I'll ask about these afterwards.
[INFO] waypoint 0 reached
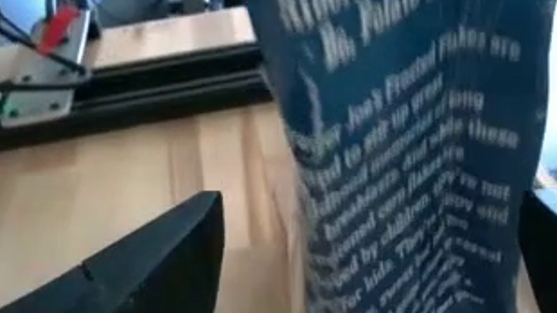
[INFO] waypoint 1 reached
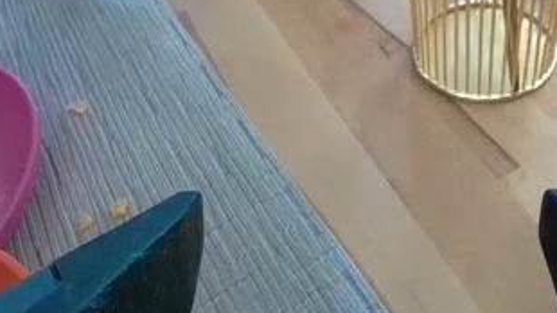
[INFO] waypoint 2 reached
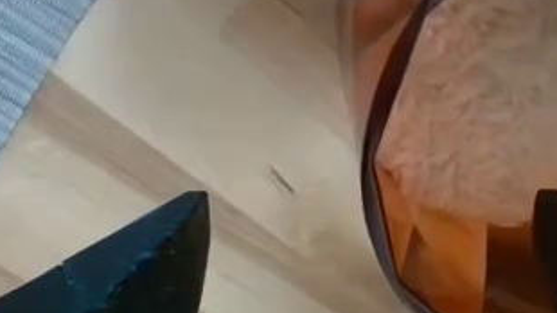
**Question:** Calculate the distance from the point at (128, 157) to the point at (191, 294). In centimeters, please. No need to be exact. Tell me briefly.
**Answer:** About 12 cm apart.

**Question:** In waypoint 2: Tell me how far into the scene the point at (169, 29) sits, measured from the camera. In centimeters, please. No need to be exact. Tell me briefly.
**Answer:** About 19 cm.

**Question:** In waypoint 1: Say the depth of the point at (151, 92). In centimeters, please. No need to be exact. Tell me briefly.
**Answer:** It's 36 cm away.

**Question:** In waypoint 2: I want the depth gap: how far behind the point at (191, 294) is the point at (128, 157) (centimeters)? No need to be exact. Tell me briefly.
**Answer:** 11 cm more distance.

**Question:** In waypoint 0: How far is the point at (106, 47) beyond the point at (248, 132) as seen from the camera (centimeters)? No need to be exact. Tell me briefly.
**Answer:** by 12 cm

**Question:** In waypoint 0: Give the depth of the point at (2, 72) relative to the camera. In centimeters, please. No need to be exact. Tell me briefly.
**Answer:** 49 cm.

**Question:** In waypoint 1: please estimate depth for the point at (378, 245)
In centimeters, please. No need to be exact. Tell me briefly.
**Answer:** Close to 26 cm.

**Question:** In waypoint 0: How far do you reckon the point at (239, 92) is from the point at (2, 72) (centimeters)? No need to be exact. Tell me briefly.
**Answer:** Looks like 19 cm.

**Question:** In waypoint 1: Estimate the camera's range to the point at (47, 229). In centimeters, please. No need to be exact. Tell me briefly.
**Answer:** Somewhere near 31 cm.

